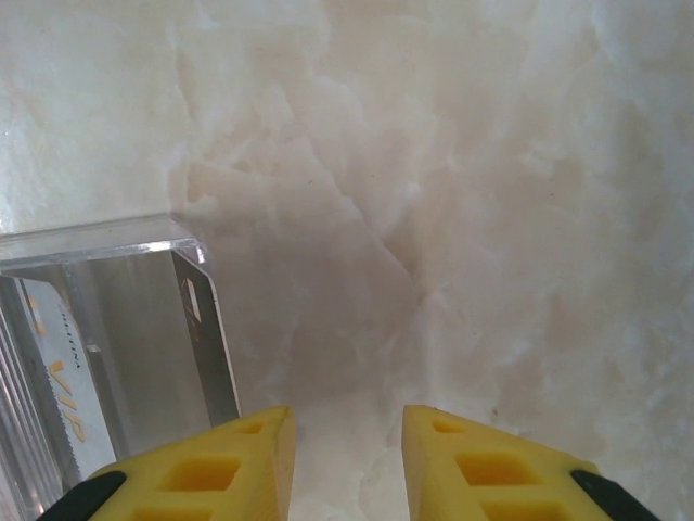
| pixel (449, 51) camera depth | 15.6 cm. |
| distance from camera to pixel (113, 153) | 14.8 cm. |
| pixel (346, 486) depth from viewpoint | 19.2 cm. |
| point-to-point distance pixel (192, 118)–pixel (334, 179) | 5.4 cm. |
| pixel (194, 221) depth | 15.7 cm. |
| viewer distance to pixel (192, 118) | 14.9 cm. |
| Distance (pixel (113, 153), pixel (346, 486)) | 16.7 cm. |
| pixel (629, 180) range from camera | 17.8 cm. |
